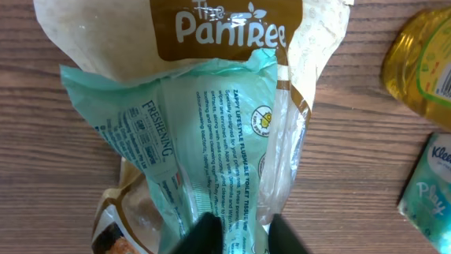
How far forward must the end effector still travel before its fingertips draw level with the packet seen at (x=445, y=204), in metres?
Approx. 0.064 m
Gripper frame: the bottle's up/down offset from the tool axis, in metres?
Up: 0.044 m
L/R offset to the bottle from the tips, in metres?
Right: 0.099 m
left/right distance from the fingertips to the packet seen at (x=445, y=204)
Answer in metres.
Right: 0.141 m
From the tips of the fingers, how far forward along the approach axis is the bottle, in metres?
Approx. 0.057 m
